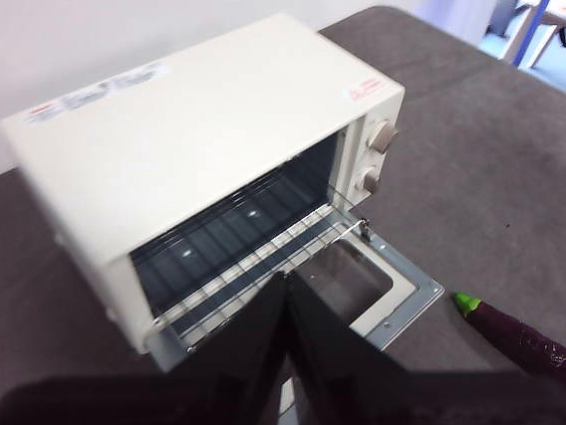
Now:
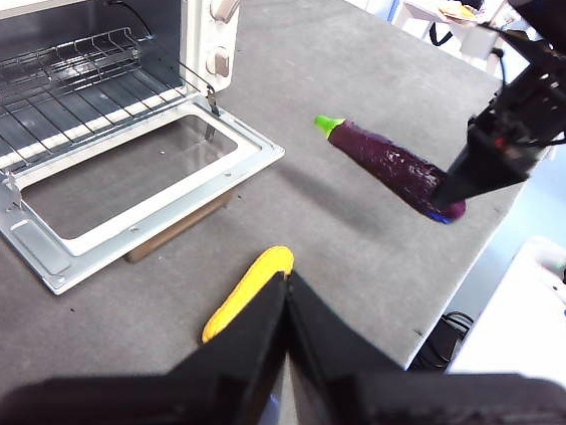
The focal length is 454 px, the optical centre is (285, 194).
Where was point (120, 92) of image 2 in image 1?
[268, 207]
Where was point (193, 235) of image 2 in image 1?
hidden
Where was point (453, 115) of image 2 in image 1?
out of view
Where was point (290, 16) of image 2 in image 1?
[424, 81]
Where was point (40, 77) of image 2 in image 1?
hidden
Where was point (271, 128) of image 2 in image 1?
[418, 238]
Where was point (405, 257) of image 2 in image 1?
out of view
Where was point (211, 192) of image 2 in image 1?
hidden
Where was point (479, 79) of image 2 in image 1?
out of view
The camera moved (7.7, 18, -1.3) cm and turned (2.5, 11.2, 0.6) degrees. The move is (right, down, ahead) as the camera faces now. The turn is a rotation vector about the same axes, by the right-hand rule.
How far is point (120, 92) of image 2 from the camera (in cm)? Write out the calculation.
Match in image 1: (268, 207)
Lens distortion: small
Without the rotation = (268, 207) rotated by (-2.5, -11.2, -0.6) degrees = (177, 228)
Disparity in y = 228 - 92 = 136 px
Pixels from centre = 228 - 194 = 34 px
Depth = (focal length · move down - pixels from centre · move ahead) / disparity = (454 · 18 - 34 · (-1.3)) / 136 = (8172 - (-44.2)) / 136 = 8216.2 / 136 = 60.4 cm
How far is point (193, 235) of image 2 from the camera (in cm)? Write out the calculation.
Match in image 1: hidden, so can't triangulate
Depth ≈ 49.1 cm
